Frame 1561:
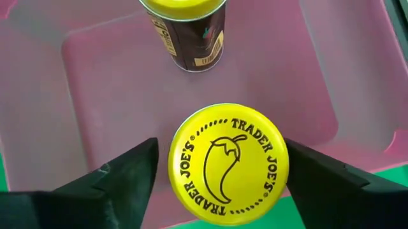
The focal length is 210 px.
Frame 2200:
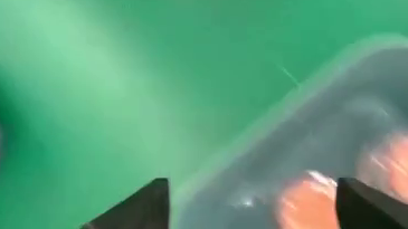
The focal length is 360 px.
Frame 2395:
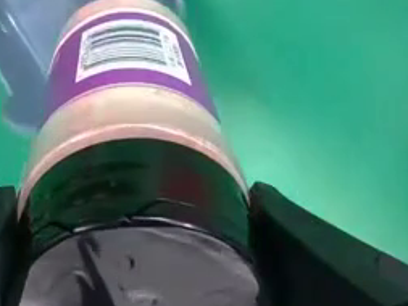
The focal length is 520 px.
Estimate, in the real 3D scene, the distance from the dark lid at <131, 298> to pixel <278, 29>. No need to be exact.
~217 mm.
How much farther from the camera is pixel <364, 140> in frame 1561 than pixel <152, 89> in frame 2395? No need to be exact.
43 mm.
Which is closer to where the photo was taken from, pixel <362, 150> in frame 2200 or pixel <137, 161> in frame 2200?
Pixel <362, 150> in frame 2200.
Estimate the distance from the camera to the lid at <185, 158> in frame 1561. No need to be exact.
~80 mm.
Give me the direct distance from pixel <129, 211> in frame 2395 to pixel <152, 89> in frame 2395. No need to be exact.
~35 mm.
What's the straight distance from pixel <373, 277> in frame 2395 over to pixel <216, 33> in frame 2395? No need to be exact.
~222 mm.
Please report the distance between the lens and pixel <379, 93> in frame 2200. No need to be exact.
~223 mm.
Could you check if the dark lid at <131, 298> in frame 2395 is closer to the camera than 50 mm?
Nope.
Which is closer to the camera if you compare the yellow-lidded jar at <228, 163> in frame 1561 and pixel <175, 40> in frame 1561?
The yellow-lidded jar at <228, 163> in frame 1561.
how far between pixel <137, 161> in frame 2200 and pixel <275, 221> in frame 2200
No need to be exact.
~100 mm.
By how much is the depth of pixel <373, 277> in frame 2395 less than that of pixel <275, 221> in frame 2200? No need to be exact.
142 mm.
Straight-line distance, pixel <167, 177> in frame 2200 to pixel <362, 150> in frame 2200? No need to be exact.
~125 mm.
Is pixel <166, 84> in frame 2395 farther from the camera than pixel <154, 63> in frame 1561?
Nope.
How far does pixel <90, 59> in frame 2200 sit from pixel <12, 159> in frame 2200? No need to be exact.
~92 mm.
